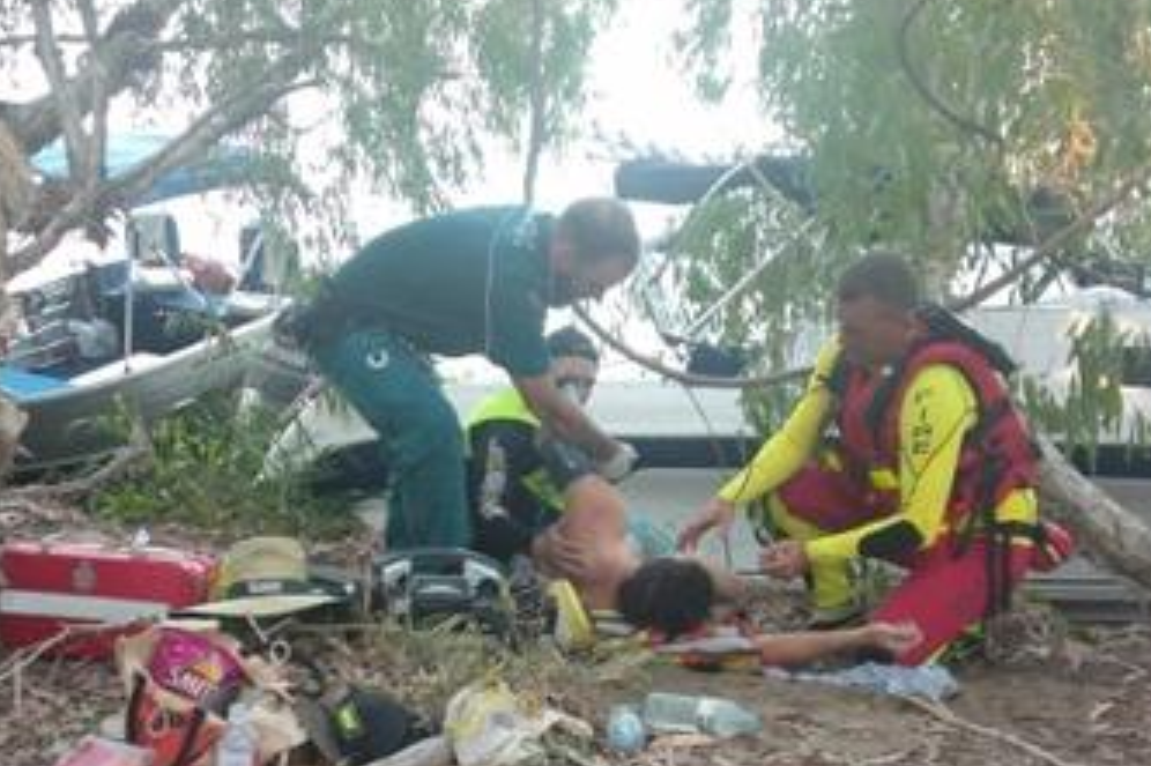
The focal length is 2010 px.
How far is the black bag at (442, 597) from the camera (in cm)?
518.0
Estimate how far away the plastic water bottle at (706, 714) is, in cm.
441.0
